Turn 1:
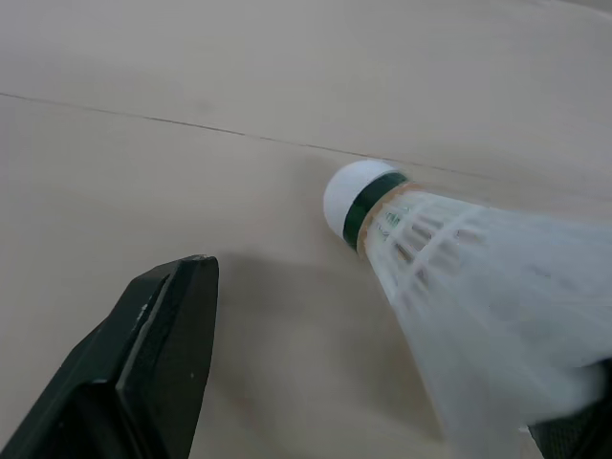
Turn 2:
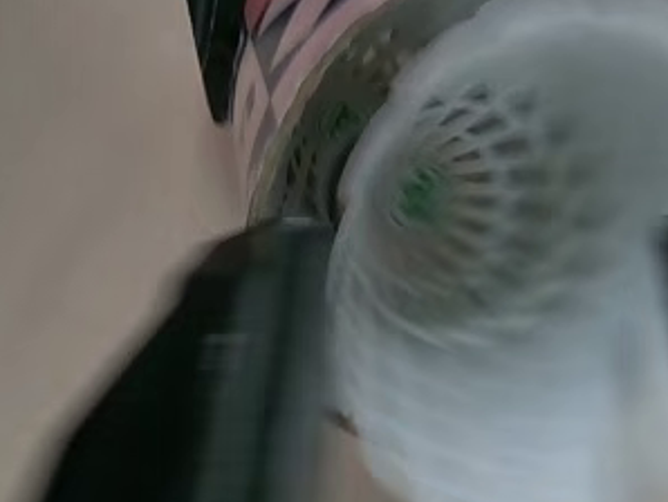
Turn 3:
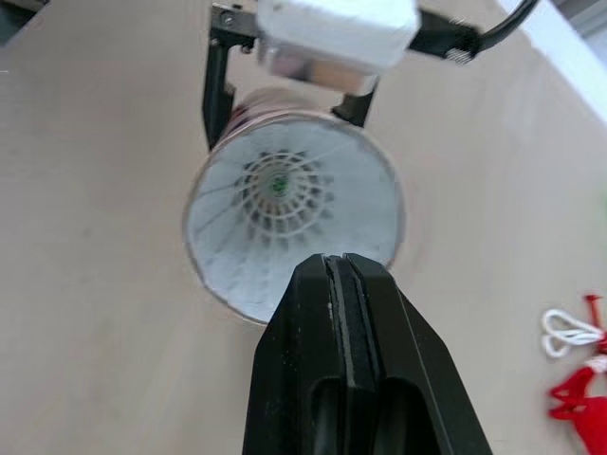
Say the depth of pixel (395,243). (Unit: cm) 14.3
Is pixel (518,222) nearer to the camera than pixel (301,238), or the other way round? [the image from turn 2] pixel (301,238)
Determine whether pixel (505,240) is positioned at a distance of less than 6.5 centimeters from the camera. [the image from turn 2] no
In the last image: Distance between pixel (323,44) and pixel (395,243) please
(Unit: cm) 7.5
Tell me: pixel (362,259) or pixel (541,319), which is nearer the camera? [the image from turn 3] pixel (362,259)
